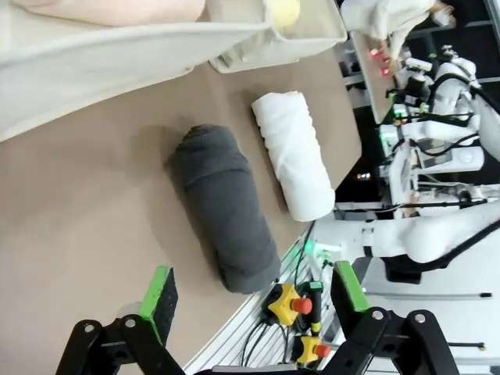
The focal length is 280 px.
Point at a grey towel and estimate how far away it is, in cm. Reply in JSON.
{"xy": [214, 172], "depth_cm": 28.1}
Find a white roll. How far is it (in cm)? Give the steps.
Location: (282, 113)
Edge pixels: (275, 93), (317, 218)
Span in pixels = √((317 − 275)² + (218 − 93)²) = 132 px
Real span ≈ 21.0 cm
Depth = focal length × real span ÷ span in pixels = 280 × 21.0 ÷ 132 = 44.5 cm
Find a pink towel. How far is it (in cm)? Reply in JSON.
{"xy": [103, 12], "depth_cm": 22.9}
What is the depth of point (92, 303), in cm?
23.1
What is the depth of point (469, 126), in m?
1.287
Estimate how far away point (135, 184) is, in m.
0.280
